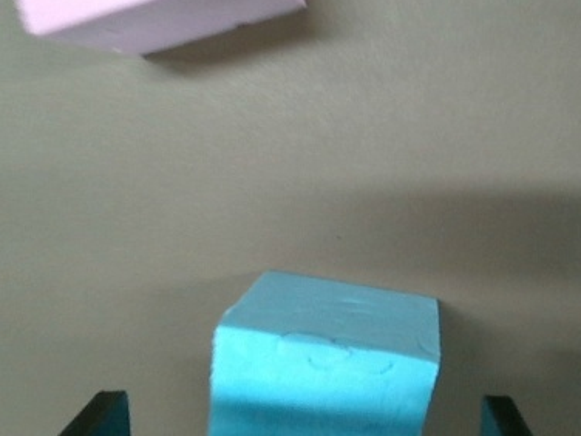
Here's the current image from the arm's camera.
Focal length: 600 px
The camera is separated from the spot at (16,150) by 25 cm.
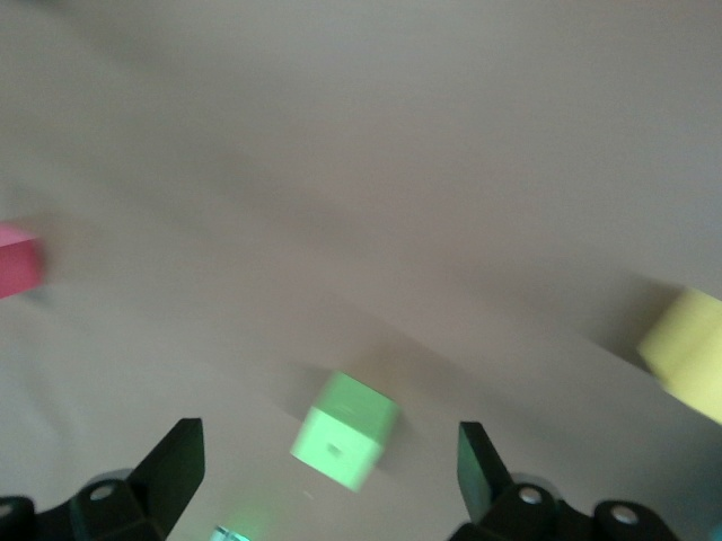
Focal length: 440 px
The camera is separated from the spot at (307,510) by 48 cm.
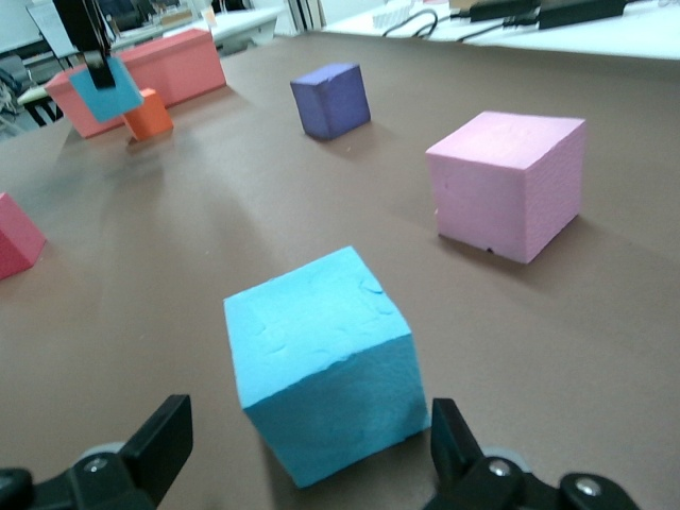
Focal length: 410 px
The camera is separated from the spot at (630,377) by 17 cm.
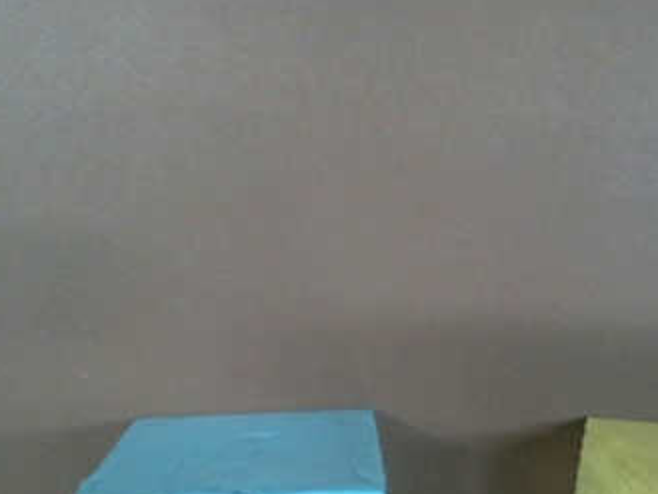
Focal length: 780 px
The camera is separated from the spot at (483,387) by 20 cm.
